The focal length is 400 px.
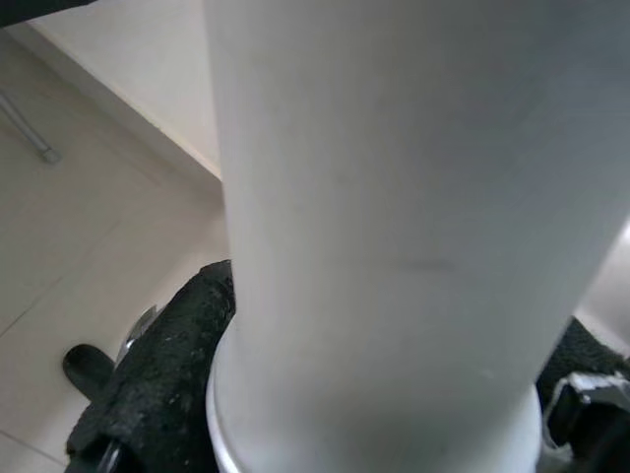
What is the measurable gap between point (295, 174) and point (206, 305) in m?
0.03

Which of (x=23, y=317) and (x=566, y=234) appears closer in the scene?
(x=566, y=234)

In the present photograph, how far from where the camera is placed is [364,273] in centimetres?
5.1

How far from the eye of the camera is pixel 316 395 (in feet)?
0.20

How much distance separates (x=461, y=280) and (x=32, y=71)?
1.12 metres

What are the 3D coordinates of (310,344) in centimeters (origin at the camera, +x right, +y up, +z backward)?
(-0.1, -1.6, -5.8)

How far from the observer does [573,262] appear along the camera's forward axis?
54 mm

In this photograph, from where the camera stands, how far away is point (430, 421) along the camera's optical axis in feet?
0.20

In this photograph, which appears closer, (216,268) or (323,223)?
(323,223)

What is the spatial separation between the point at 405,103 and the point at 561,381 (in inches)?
2.13

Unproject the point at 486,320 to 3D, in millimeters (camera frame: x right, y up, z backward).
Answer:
(23, -12, -55)

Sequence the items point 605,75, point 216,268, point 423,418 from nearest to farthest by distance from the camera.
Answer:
point 605,75
point 423,418
point 216,268

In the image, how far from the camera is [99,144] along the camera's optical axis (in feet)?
2.93

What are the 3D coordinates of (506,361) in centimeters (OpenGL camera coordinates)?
(2.8, -1.9, -6.0)

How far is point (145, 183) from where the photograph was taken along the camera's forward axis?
0.92 metres

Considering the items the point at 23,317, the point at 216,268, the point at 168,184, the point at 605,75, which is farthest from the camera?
the point at 168,184

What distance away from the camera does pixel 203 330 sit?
0.07m

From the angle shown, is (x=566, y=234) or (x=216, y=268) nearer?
(x=566, y=234)

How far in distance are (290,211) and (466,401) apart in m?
0.04

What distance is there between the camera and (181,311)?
0.07 metres

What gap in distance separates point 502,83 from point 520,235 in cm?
1.8

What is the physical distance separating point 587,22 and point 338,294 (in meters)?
0.04

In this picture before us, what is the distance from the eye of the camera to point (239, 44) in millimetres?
45
